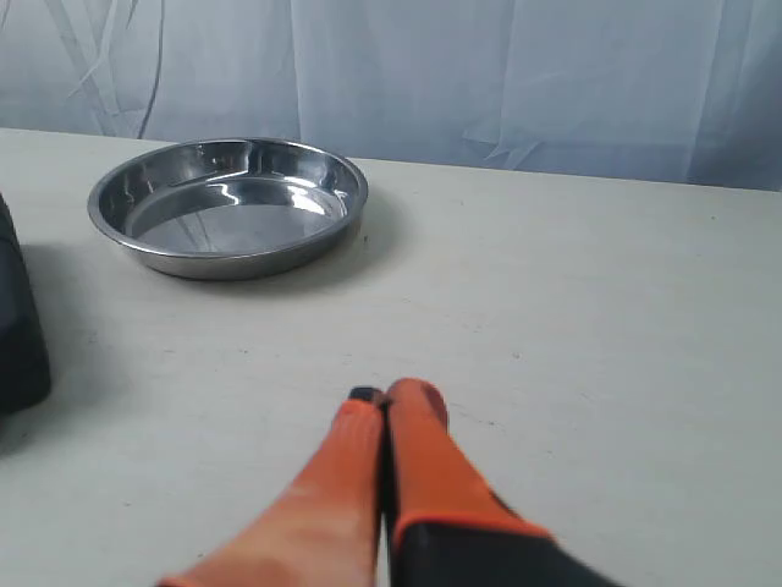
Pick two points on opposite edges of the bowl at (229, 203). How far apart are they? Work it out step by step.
Physical size ~ 21.6 cm
Edges: (91, 218), (365, 201)
Size in pixels = sqrt((365 - 91)**2 + (218 - 201)**2) = 275 px
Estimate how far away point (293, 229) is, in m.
0.540
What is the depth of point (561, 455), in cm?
33.5
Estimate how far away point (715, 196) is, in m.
0.616
